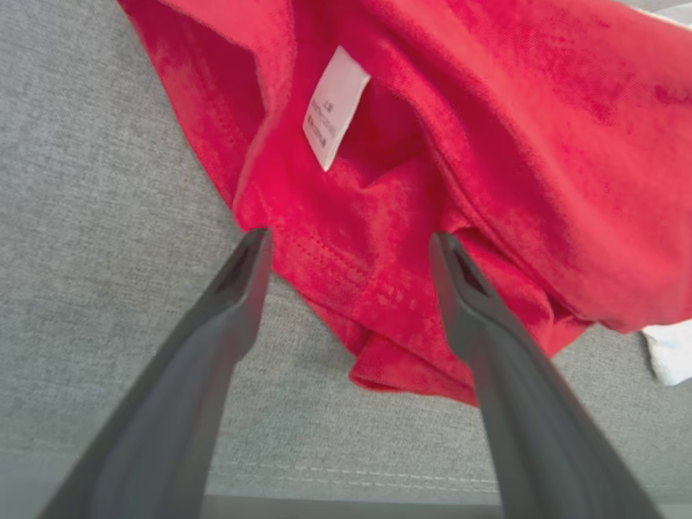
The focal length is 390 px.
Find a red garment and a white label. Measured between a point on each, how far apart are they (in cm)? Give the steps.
Red garment: pixel (557, 135), depth ≈ 11.3 cm
White label: pixel (344, 79), depth ≈ 10.6 cm
Difference in the image plane ≈ 6.4 cm
Depth difference = 11.3 - 10.6 = 0.7 cm
Total distance = √(difference in the image plane² + depth difference²) = √(6.4² + 0.7²) = 6.4 cm
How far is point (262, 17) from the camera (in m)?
0.084
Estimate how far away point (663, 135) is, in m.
0.118
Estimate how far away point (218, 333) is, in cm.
7.2
